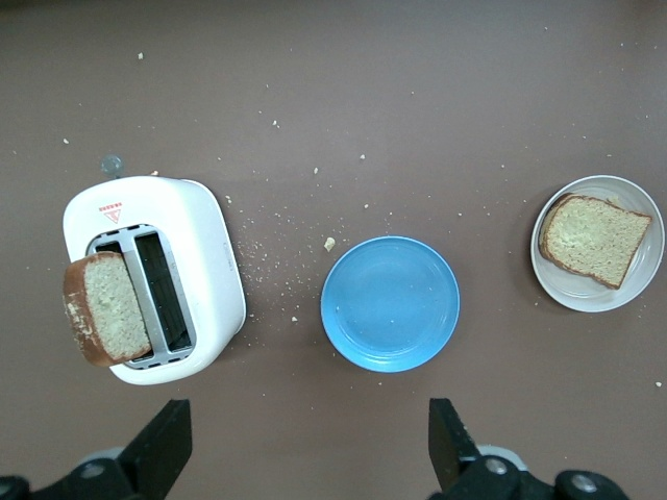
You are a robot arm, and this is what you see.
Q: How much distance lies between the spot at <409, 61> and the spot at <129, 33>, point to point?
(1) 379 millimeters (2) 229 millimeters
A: 1
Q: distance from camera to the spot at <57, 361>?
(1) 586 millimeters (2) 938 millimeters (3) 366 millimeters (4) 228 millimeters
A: 1
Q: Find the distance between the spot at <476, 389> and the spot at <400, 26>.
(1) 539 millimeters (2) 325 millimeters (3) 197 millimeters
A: 1
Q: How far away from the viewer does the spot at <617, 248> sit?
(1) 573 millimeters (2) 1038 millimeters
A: 1
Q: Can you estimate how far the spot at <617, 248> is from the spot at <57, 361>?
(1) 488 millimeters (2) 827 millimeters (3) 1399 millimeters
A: 2
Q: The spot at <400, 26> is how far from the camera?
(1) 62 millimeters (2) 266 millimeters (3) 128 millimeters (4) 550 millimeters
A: 4
